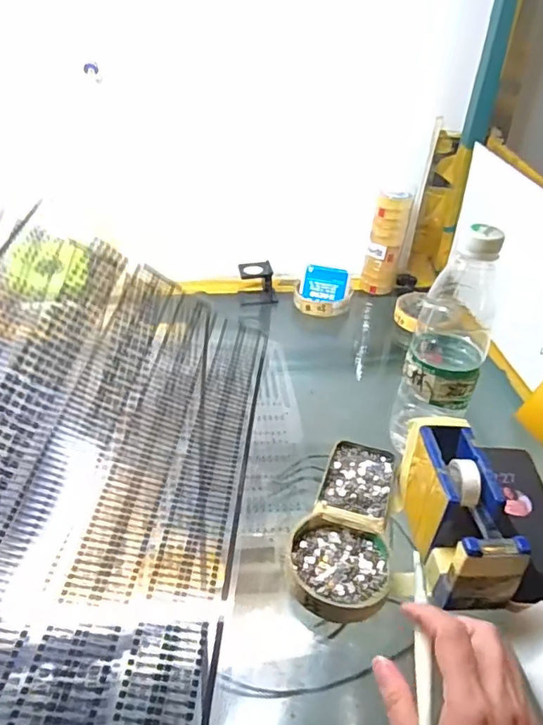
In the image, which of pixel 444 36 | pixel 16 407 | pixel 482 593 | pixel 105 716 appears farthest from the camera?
pixel 444 36

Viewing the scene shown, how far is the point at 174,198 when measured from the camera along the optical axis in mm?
846

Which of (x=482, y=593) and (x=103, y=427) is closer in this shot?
(x=482, y=593)

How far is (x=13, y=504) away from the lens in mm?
408

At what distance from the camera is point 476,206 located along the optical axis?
74.3 cm

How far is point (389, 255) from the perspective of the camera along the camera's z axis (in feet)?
2.520

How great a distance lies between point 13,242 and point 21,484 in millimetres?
228

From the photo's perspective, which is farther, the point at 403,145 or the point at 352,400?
the point at 352,400

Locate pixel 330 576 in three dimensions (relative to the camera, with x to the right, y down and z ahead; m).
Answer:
(0.045, 0.163, 0.404)

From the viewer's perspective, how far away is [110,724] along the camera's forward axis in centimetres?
32.0

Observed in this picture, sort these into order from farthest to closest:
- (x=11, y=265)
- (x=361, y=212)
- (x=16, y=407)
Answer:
(x=361, y=212) > (x=11, y=265) > (x=16, y=407)

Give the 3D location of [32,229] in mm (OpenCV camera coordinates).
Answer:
(-234, -130, 517)

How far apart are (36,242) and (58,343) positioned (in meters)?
0.107

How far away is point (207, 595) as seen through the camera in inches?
15.43

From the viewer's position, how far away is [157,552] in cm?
41.3

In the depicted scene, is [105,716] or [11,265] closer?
[105,716]

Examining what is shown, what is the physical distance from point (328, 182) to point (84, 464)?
0.620 m

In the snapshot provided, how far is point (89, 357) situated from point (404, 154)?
578mm

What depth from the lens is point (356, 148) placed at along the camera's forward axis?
838 millimetres

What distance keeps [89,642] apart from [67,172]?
0.670 metres

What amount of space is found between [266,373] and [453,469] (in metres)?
0.272

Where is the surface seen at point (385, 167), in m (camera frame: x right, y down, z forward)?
(0.179, -0.306, 0.830)

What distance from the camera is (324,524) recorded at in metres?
0.443
